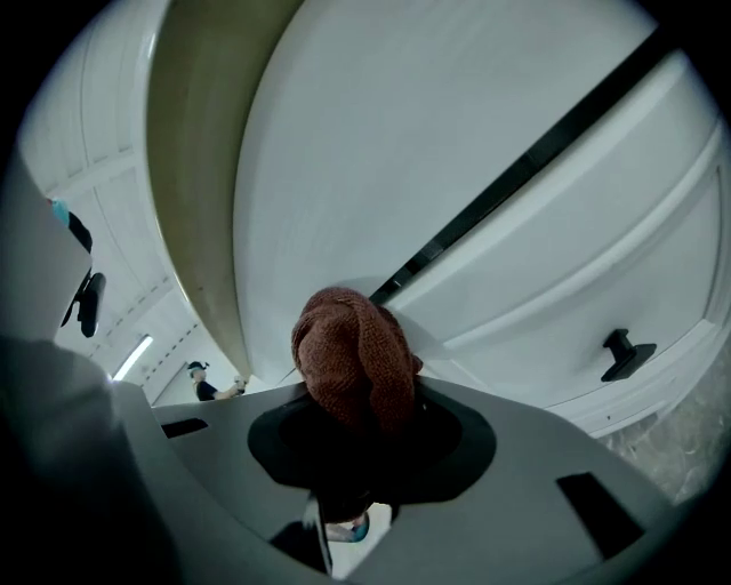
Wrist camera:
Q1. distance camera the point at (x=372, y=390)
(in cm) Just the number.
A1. 7.7

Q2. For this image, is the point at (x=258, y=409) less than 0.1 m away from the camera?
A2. Yes.

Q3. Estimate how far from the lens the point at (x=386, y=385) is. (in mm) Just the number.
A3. 76

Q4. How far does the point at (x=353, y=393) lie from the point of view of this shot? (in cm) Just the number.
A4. 7.7

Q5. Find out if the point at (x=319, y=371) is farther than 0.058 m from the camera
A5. Yes.

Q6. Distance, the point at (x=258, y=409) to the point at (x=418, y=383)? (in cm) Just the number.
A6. 8.0

